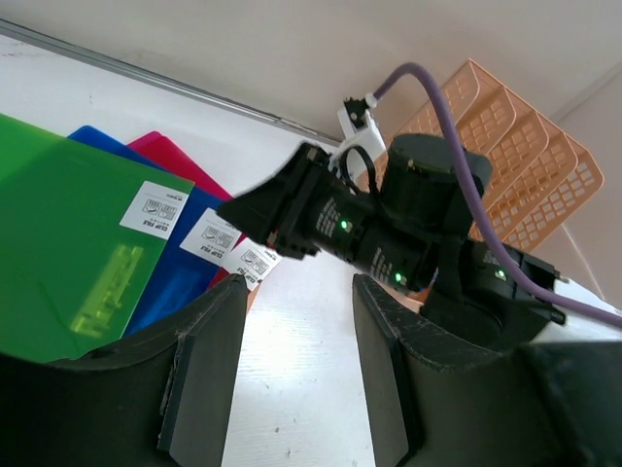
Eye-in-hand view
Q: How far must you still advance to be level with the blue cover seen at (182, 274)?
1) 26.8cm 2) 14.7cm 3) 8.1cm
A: 2
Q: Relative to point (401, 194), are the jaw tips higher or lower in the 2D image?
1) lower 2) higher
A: 1
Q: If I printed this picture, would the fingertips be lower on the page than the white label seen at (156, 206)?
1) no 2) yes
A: 2
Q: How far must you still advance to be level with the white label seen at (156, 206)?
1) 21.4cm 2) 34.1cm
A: 1
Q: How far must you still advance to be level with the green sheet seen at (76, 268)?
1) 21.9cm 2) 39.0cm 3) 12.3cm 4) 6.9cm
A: 3
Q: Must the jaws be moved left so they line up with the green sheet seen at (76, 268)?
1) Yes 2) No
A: 1
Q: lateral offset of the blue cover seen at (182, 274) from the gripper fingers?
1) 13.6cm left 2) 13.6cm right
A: 1
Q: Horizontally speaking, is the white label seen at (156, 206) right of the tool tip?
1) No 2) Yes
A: 1
